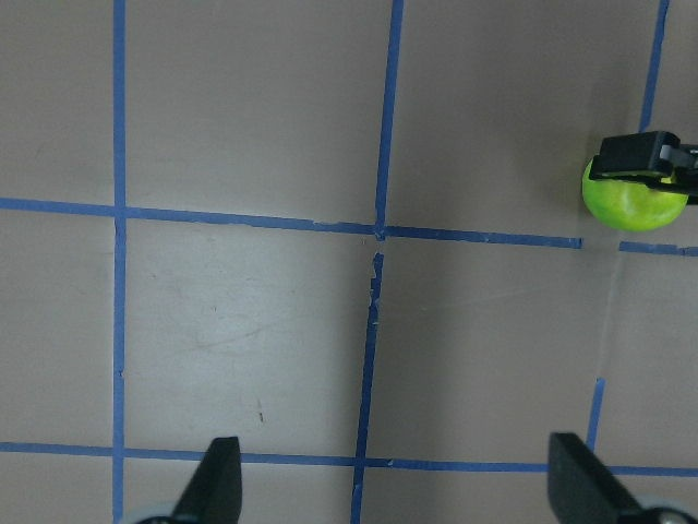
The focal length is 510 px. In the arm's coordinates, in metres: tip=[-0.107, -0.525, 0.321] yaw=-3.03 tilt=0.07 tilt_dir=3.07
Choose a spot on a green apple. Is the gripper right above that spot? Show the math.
Green apple: pixel (626, 206)
Spot straight below the gripper: (344, 281)
Error right in the picture ~ 0.237 m
Error up in the picture ~ 0.066 m
Picture right, in the arm's axes = (cos(yaw), sin(yaw)) = (cos(-3.03), sin(-3.03)) = (-0.994, -0.111)
Picture up, in the arm's axes = (-sin(yaw), cos(yaw)) = (0.111, -0.994)
Move = error right * picture right + error up * picture up = 0.237 * (-0.994, -0.111) + 0.066 * (0.111, -0.994) = (-0.228, -0.092) m
Target = tip + move = (-0.107, -0.525) + (-0.228, -0.092) = (-0.335, -0.617) m
Length of the move = sqrt((-0.228)**2 + (-0.092)**2) = 0.246 m
Lined up (within 0.02 m)? 0.246 >= 0.02, so no
